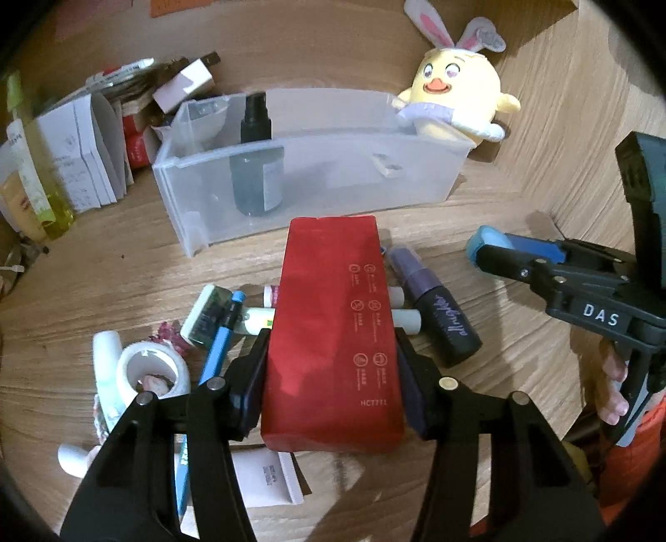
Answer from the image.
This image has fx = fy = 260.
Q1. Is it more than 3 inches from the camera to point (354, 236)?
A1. yes

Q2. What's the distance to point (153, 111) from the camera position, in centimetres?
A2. Depth: 21.3 centimetres.

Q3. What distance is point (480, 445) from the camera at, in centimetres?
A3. The camera is 10.5 centimetres from point (480, 445).

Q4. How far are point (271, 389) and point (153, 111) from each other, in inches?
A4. ~13.2 inches

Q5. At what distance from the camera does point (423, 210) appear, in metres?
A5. The depth is 0.235 metres.

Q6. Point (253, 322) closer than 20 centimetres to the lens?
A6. yes

